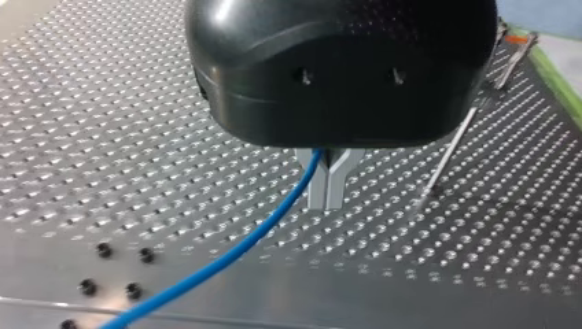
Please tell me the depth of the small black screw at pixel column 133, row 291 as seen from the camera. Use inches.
The depth is 11.3 inches.

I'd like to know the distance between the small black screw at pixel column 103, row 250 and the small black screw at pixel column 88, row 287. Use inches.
I get 1.3 inches.

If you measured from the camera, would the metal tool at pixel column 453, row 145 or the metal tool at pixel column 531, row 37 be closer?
The metal tool at pixel column 531, row 37 is nearer.

